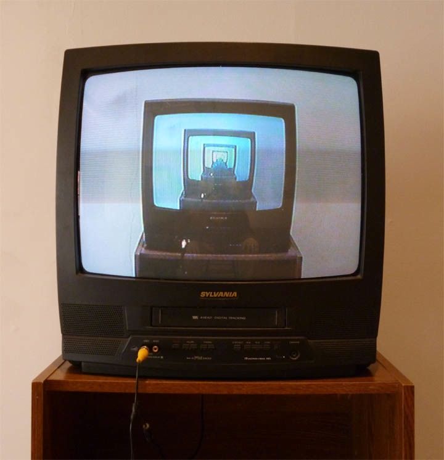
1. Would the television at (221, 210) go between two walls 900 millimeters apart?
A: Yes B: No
A
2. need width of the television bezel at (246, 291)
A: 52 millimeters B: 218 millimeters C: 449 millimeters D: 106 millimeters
C
